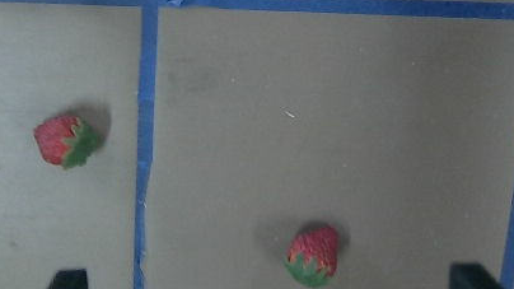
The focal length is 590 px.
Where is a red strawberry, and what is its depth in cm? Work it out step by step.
Position in the image: (311, 261)
Endpoints: (311, 231), (311, 287)
Size in pixels = 287 - 231 = 56 px
Actual size ~ 3.2 cm
Distance from the camera = focal length * actual size / size in pixels = 590 * 3.2 / 56 = 33.7 cm
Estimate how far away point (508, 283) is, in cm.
38.7
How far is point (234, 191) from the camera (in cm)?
37.3
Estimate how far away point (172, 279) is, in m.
0.384
